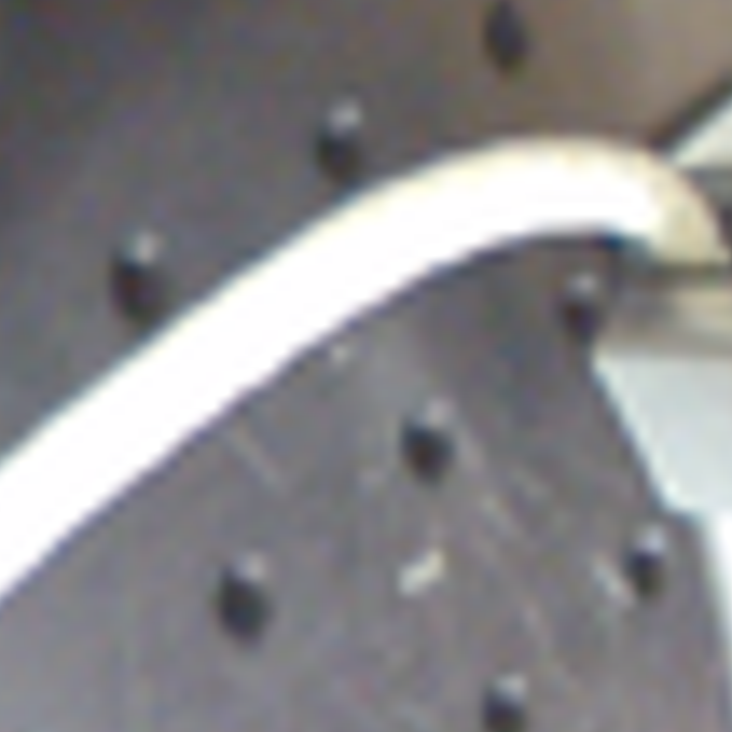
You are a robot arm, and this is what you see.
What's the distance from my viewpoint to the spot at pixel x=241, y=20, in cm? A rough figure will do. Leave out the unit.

13

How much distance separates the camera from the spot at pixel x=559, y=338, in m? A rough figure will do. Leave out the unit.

0.15

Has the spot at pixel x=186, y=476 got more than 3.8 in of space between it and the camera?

yes

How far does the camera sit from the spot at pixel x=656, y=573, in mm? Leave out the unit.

164

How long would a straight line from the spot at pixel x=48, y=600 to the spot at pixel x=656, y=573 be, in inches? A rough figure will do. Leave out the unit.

3

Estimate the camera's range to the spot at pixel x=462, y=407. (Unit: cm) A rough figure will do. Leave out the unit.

15

